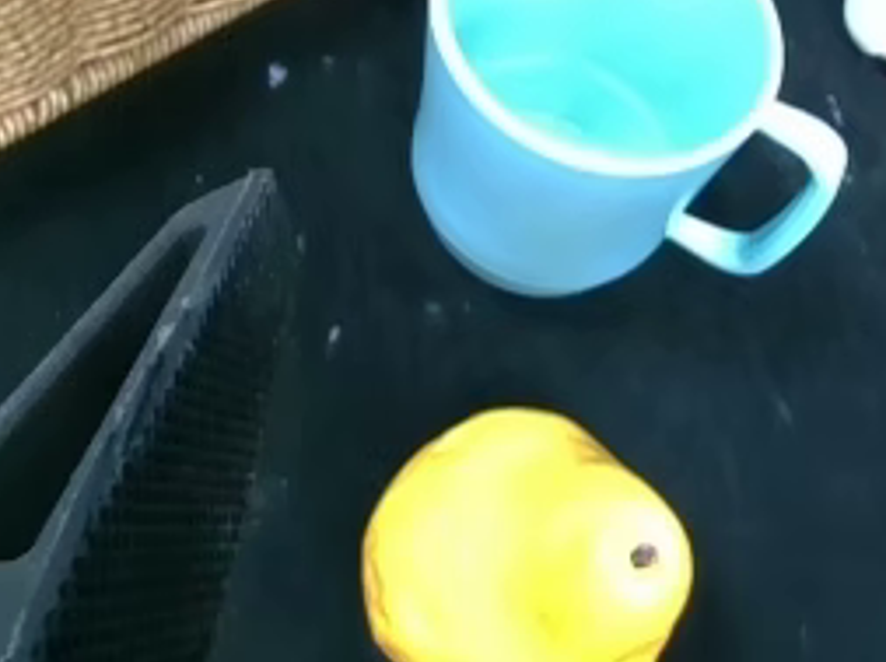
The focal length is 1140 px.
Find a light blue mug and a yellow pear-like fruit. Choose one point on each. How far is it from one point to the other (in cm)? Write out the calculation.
Light blue mug: pixel (604, 19), depth: about 30.4 cm
Yellow pear-like fruit: pixel (523, 537), depth: about 22.9 cm
Difference in the image plane: about 12.0 cm
Depth difference = 30.4 - 22.9 = 7.5 cm
Total distance = sqrt(difference in the image plane^2 + depth difference^2) = sqrt(12.0^2 + 7.5^2) = 14.2 cm
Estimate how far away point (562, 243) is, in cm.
27.7
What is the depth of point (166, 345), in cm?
9.0
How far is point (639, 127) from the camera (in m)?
0.32
